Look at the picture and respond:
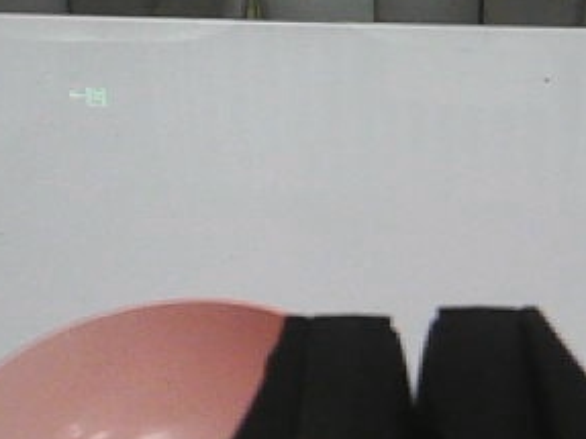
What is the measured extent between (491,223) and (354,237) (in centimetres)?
7.7

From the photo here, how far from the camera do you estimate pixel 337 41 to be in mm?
837

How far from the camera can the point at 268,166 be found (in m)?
0.631

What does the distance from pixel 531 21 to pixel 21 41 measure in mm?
554

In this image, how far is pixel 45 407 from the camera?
1.235ft

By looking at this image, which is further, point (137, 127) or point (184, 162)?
point (137, 127)

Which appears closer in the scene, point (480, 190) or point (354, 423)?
point (354, 423)

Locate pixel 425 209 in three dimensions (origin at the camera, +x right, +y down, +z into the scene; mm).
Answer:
(75, -5, 569)

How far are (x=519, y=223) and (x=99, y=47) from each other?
1.460 ft

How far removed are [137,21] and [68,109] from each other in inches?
8.26

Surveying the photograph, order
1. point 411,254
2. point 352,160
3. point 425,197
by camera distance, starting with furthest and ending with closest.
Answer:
point 352,160, point 425,197, point 411,254

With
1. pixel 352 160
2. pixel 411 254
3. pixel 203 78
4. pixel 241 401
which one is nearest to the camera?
pixel 241 401

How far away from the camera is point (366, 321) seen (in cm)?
11.1

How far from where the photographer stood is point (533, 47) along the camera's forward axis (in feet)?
2.637

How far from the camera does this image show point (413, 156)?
632mm

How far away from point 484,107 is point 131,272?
11.59 inches

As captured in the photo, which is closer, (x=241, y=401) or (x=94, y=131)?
(x=241, y=401)

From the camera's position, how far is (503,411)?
0.097m

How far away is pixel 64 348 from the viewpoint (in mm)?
380

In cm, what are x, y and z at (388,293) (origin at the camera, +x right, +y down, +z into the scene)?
(4.7, 3.6, 49.5)

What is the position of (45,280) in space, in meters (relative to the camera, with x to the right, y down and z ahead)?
(-0.122, 0.029, 0.525)

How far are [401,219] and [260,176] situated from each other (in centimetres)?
10.1

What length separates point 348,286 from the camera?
0.503 meters
